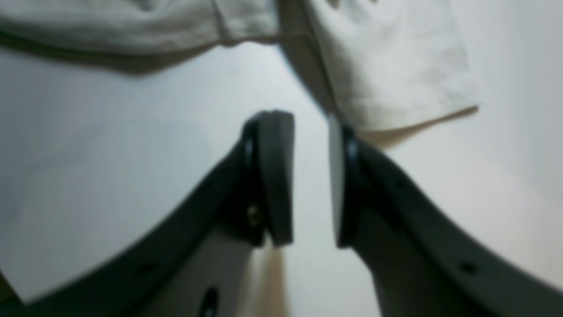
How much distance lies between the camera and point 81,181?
0.161 m

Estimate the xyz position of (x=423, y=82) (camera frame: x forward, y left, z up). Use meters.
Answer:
(0.174, -0.081, 0.043)

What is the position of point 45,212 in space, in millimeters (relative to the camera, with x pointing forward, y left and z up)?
(159, 110, -25)

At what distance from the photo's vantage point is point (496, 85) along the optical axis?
0.606 ft

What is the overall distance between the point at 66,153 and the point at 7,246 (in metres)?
0.049

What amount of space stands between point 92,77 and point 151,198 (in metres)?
0.065

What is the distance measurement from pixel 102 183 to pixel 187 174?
3.9 centimetres

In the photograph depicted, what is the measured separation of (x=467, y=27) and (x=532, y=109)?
0.067 m

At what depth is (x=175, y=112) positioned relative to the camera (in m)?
0.166

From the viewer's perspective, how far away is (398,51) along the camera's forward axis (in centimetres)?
17.2

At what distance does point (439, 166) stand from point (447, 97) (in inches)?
1.60

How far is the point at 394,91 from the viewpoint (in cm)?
16.9

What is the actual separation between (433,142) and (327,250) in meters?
0.087

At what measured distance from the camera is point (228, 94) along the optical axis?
0.169 meters

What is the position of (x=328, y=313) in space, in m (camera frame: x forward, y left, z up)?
(0.170, -0.026, -0.083)

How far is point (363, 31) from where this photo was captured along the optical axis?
167 mm

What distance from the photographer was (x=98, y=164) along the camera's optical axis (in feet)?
0.532

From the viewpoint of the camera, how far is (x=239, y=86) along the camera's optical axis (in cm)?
16.9
